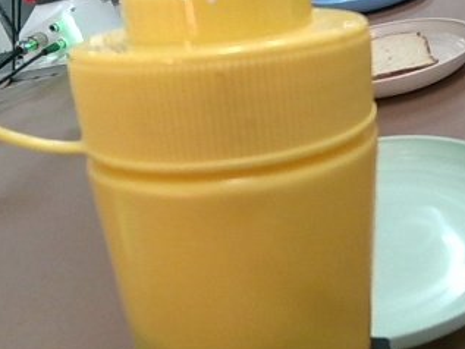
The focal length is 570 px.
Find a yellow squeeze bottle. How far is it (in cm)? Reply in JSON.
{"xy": [226, 107], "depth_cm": 8.1}
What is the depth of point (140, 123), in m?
0.083
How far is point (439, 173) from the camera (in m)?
0.376
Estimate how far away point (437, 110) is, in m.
0.496
